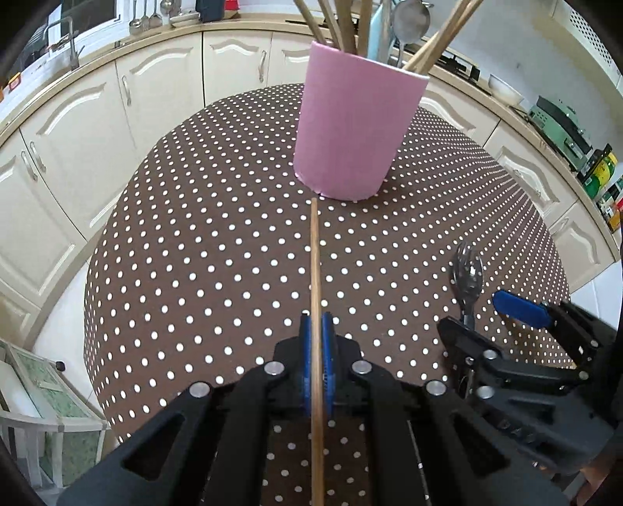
From the camera, how far is the spot at 314,352 in cm? Round it.
=> 10
What is the distance between the camera and the spot at 193,312 in cm? Round it.
=> 12
Does the spot at 198,350 appear deeper in the image than the spot at 426,389?
=> yes
How far back from the lens is the spot at 124,238 in cm? Round it.
=> 13
